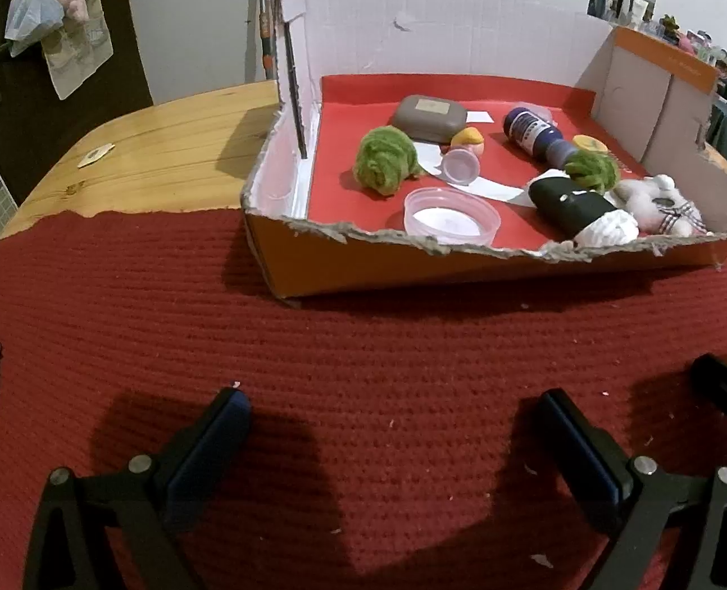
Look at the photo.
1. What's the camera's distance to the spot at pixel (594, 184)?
16.1 cm
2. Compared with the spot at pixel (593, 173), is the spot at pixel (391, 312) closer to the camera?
Yep
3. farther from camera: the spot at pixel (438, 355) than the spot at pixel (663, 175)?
Nope
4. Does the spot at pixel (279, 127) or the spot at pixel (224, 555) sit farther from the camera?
The spot at pixel (279, 127)
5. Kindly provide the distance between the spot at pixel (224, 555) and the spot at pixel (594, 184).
24.8 cm
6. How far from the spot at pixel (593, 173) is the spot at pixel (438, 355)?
14.8 cm
